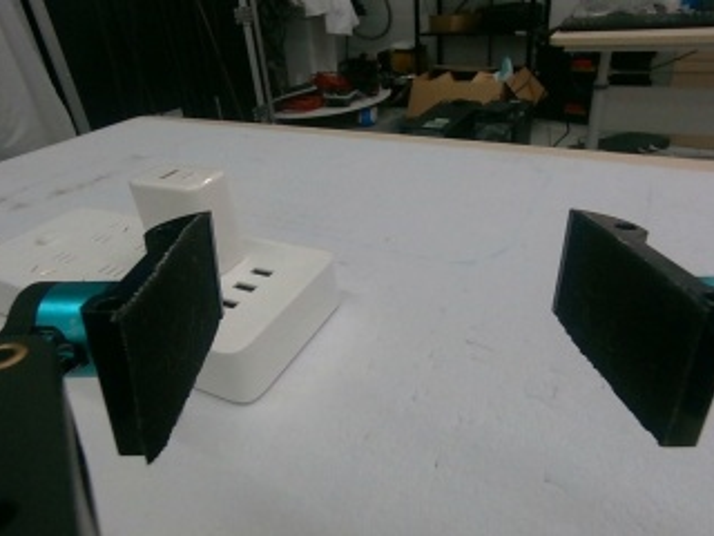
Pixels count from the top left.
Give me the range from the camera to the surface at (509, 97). ~243.4 cm
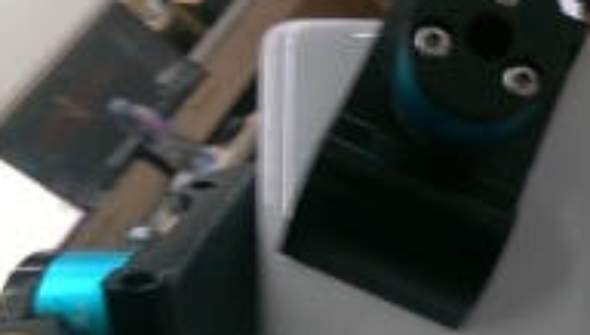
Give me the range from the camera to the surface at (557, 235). ~8.0 cm
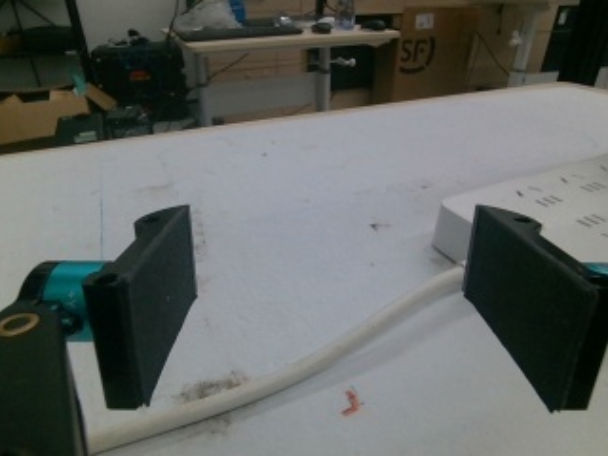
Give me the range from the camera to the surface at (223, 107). ~190.4 cm
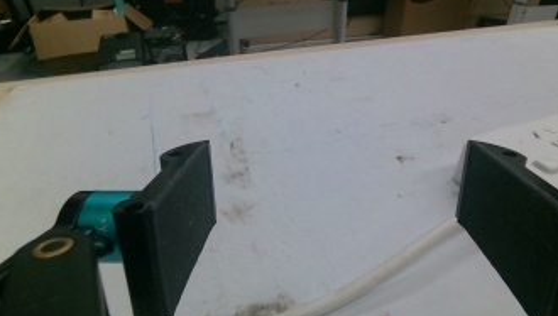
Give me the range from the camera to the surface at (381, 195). ~23.4 cm
